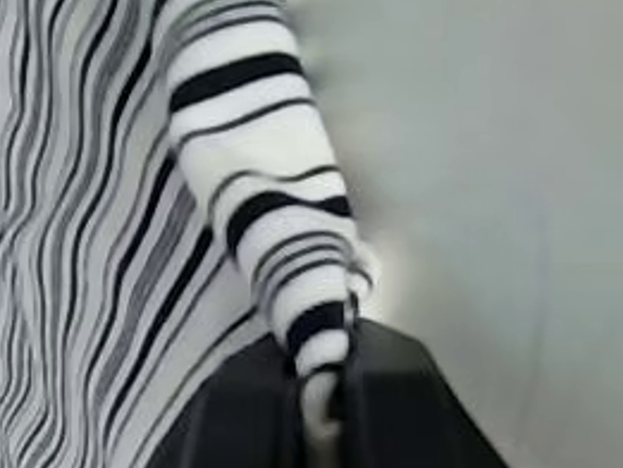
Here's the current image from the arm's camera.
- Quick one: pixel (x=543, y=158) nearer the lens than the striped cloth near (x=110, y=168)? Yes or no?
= Yes.
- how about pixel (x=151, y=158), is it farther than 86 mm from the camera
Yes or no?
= Yes.
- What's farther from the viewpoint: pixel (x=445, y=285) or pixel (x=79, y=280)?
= pixel (x=79, y=280)
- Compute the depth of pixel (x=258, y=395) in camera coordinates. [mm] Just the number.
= 70
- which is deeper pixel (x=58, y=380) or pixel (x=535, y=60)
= pixel (x=58, y=380)
